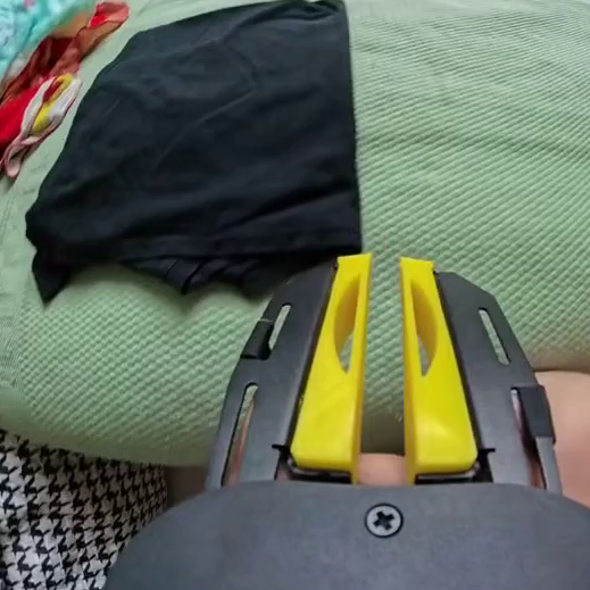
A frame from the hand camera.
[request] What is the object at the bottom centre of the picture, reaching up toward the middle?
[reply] A gripper
[request] Compute the norm of the vector from the point located at (202, 144) to the surface at (108, 302). Tell me briefly.
[reply] Around 18.0 cm, point to point.
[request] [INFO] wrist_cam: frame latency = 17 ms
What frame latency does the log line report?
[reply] The log line reports a frame latency of 17 ms.
[request] Say which is nearer to the lens: the surface at (108, 302) or the surface at (179, 47). Answer in a sentence.
[reply] The surface at (108, 302) is nearer.
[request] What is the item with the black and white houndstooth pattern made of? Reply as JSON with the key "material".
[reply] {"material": "fabric"}
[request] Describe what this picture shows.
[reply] A black gripper with yellow fingers is held in front of a folded black piece of clothing lying on a textured light green cover, with colourful cloth in the upper left corner.
